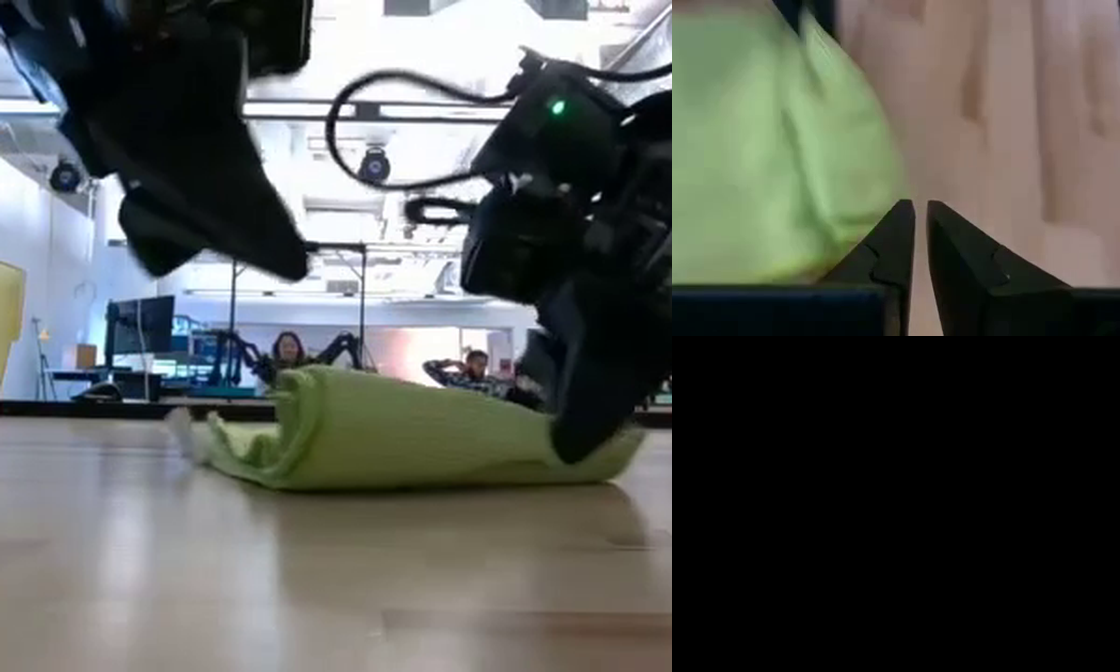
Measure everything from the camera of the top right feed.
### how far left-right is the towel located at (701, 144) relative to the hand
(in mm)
93 mm left.

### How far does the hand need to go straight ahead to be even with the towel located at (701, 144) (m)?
0.043 m.

